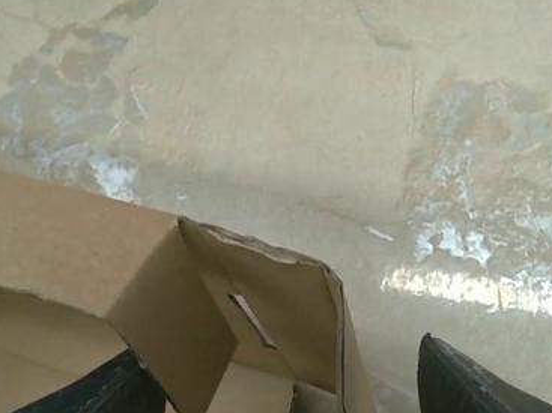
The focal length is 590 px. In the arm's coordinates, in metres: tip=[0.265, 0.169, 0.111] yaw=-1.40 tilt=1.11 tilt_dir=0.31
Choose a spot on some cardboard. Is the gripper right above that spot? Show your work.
Cardboard: pixel (30, 278)
Going straight down, the gripper lands at: (354, 371)
Error right in the image ≈ -0.037 m
Error up in the image ≈ 0.010 m
Image right, in the arm's axes = (cos(yaw), sin(yaw)) = (cos(-1.40), sin(-1.40)) = (0.170, -0.985)
Image up, in the arm's axes = (-sin(yaw), cos(yaw)) = (0.985, 0.170)
Move = error right * image right + error up * image up = -0.037 * (0.170, -0.985) + 0.010 * (0.985, 0.170) = (0.004, 0.038) m
New position = tip + move = (0.265, 0.169) + (0.004, 0.038) = (0.269, 0.207) m
Distance to move = sqrt(0.004^2 + 0.038^2) = 0.038 m
Lined up (within 0.02 m)? 0.038 >= 0.02, so no
